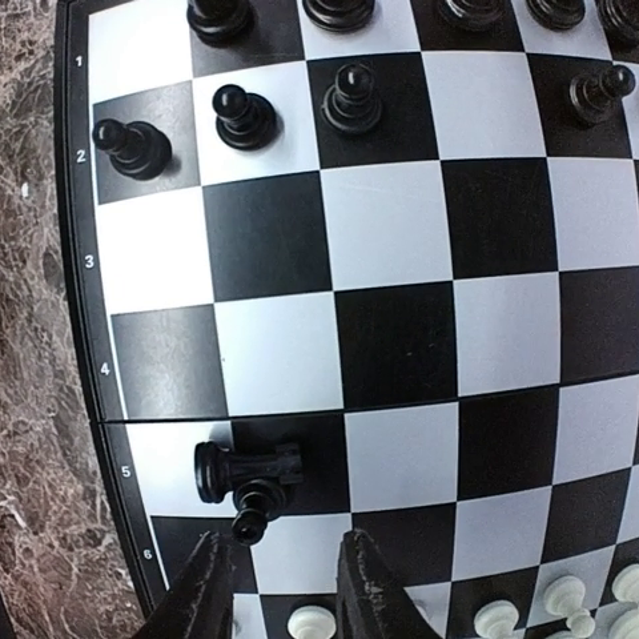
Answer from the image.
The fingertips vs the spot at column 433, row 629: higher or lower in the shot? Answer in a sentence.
In the shot, the fingertips appear higher than the spot at column 433, row 629.
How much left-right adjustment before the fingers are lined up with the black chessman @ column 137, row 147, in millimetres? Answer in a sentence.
I'd say 38 mm to the left.
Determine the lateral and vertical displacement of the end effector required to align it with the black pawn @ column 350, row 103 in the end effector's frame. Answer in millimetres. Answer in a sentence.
Move the gripper 15 mm to the right and 91 mm up.
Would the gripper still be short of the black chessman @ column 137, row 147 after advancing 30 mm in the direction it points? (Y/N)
Y.
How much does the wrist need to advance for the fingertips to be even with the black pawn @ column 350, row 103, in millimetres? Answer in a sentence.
That'd be 47 mm.
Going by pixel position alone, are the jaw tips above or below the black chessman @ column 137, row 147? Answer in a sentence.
The jaw tips appear below the black chessman @ column 137, row 147 in the picture.
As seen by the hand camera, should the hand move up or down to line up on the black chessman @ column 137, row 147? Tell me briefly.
Up, in the image.
